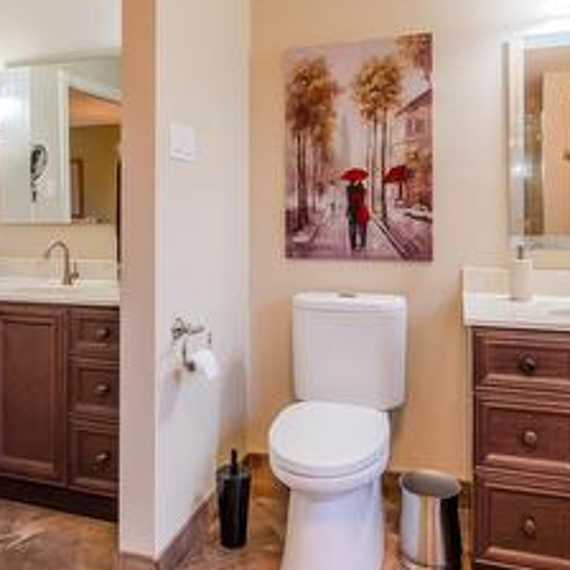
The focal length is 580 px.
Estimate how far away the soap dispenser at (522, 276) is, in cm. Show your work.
Endpoints: (520, 244), (520, 302)
True span ~ 20.9 cm
Span in pixels = 302 - 244 = 58 px
Distance from the camera = focal length * true span / span in pixels = 580 * 20.9 / 58 = 209.0 cm
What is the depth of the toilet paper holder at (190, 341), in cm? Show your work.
Endpoints: (189, 320), (189, 372)
True span ~ 17.2 cm
Span in pixels = 372 - 320 = 52 px
Distance from the camera = focal length * true span / span in pixels = 580 * 17.2 / 52 = 191.8 cm
